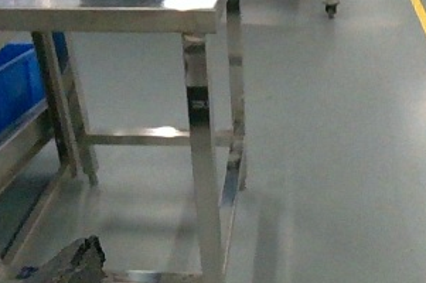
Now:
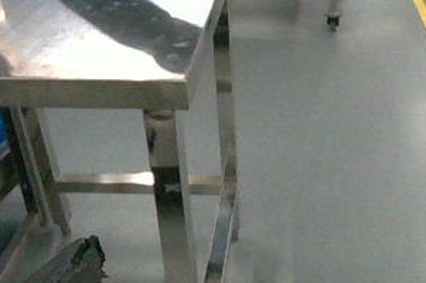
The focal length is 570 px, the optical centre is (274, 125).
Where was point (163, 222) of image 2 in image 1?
[193, 130]
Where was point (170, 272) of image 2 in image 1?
[197, 174]
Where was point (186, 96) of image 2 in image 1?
[214, 23]
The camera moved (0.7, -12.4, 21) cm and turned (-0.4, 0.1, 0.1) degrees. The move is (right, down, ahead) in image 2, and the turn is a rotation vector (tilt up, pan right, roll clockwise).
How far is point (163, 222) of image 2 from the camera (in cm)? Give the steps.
In image 1: (193, 130)
Lens distortion: small
With the camera's turn undone = (193, 130) rotated by (0.4, -0.1, -0.1) degrees = (192, 126)
Parallax in y = 126 - 222 = -96 px
Pixels from centre = 126 - 125 = 1 px
Depth = (focal length * move down - pixels from centre * move ahead) / parallax = (570 * (-12.4) - 1 * 21) / (-96) = (-7068 - 21) / (-96) = -7089 / (-96) = 73.8 cm
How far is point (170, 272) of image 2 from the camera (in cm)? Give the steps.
In image 1: (197, 174)
Lens distortion: small
With the camera's turn undone = (197, 174) rotated by (0.4, -0.1, -0.1) degrees = (196, 170)
Parallax in y = 170 - 272 = -102 px
Pixels from centre = 170 - 125 = 45 px
Depth = (focal length * move down - pixels from centre * move ahead) / parallax = (570 * (-12.4) - 45 * 21) / (-102) = (-7068 - 945) / (-102) = -8013 / (-102) = 78.6 cm
